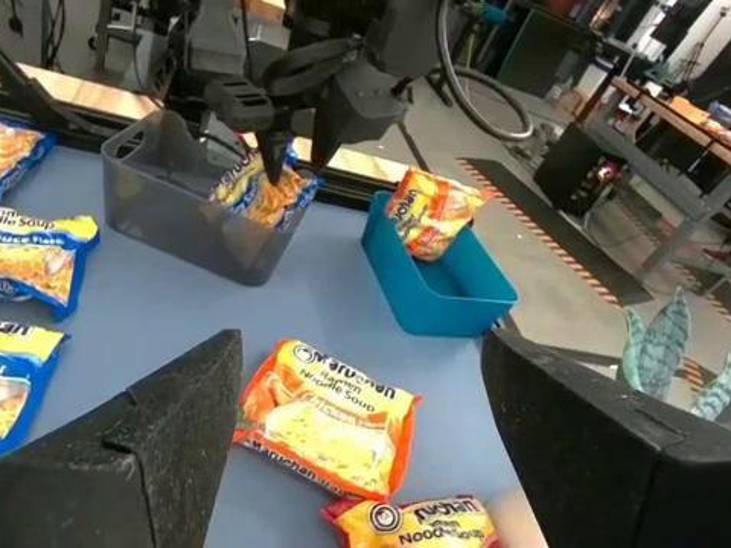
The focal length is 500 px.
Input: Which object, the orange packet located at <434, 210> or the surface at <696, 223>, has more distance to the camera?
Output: The surface at <696, 223>.
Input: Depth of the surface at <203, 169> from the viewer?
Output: 584 mm.
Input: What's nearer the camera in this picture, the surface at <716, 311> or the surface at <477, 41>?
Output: The surface at <716, 311>.
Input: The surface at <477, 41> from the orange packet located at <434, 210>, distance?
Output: 4735 mm.
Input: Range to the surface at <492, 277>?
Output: 594 mm.
